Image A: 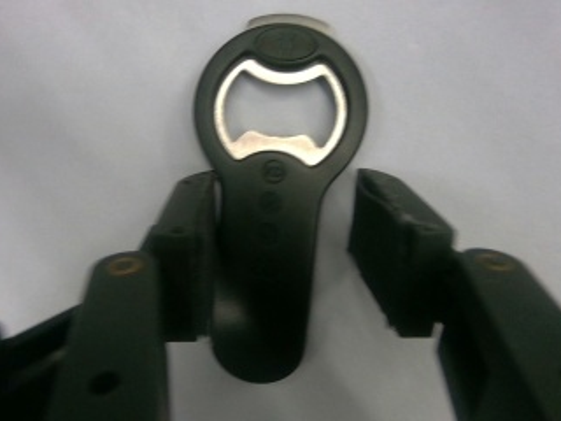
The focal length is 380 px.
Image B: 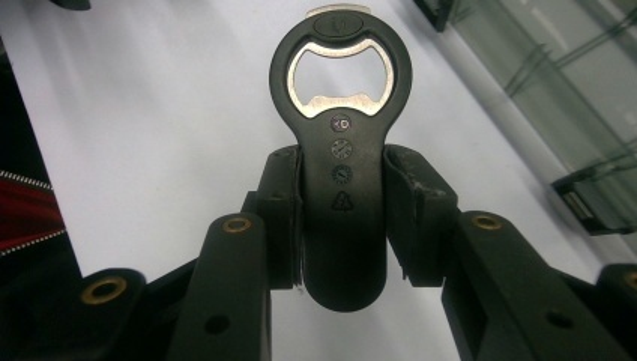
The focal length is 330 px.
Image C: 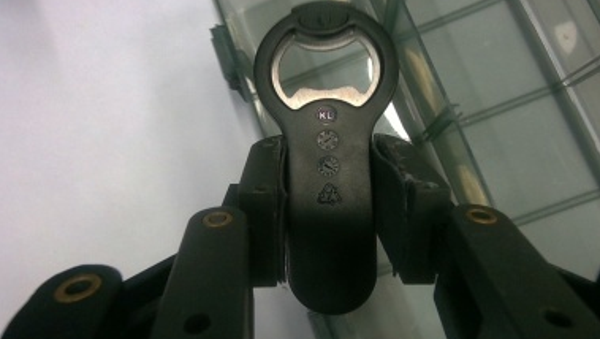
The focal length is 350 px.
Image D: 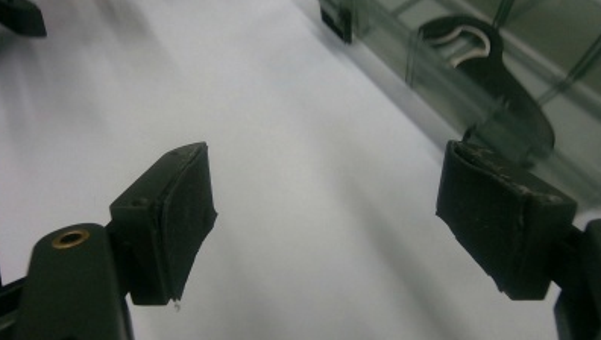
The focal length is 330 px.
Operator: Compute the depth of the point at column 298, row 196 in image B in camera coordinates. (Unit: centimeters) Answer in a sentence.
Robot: Seen from the camera, the point at column 298, row 196 in image B lies at a depth of 8.3 centimetres.
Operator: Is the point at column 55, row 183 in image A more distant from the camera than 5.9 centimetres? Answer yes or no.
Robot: Yes
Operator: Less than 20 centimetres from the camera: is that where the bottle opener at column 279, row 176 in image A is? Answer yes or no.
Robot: Yes
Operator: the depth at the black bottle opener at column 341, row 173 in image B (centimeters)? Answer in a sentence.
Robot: The image puts the black bottle opener at column 341, row 173 in image B at a depth of 9.1 centimetres.
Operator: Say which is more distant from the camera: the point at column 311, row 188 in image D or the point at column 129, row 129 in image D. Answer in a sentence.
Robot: Out of the point at column 311, row 188 in image D and the point at column 129, row 129 in image D, the one further from the camera is the point at column 129, row 129 in image D.
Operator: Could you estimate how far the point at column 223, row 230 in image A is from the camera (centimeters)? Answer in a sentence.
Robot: The z-distance from the camera to the point at column 223, row 230 in image A is 9.0 centimetres.
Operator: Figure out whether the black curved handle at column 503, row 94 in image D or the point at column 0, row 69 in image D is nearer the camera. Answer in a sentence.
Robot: Of the two, the point at column 0, row 69 in image D and the black curved handle at column 503, row 94 in image D, the one nearest the camera is the black curved handle at column 503, row 94 in image D.
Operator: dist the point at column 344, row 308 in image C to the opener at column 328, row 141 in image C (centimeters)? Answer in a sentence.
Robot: The point at column 344, row 308 in image C and the opener at column 328, row 141 in image C are 4.6 centimetres apart.
